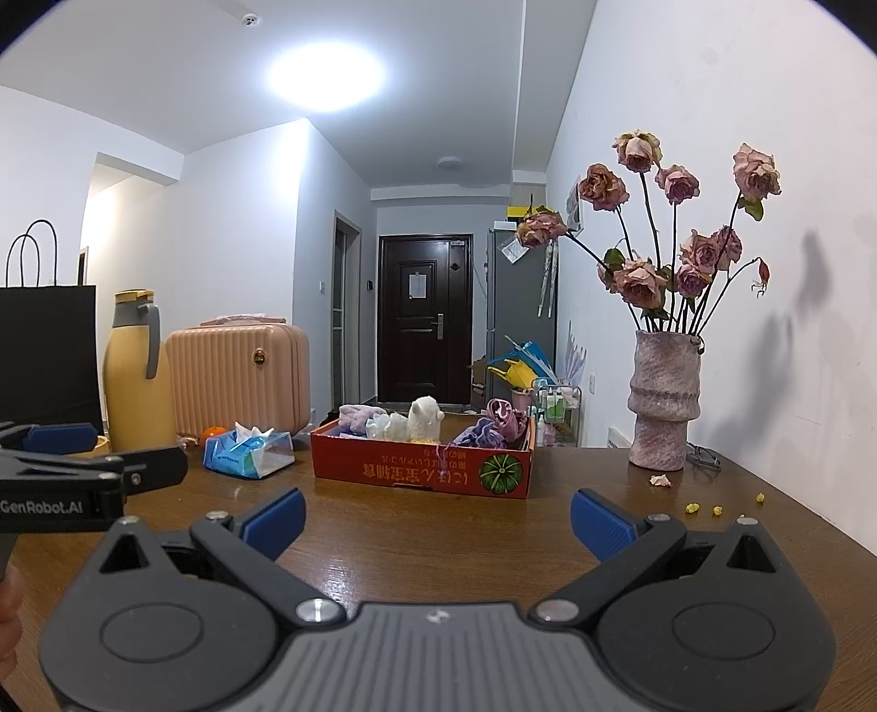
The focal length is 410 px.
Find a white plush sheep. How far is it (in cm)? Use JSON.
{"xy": [425, 419], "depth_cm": 60.8}
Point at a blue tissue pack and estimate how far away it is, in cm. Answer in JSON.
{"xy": [250, 452], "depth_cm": 57.7}
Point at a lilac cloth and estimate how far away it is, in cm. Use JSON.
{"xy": [359, 417], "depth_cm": 63.5}
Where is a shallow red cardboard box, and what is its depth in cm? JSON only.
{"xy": [422, 466], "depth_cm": 56.1}
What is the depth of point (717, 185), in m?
0.663
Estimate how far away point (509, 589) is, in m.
0.339
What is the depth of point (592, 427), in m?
1.924
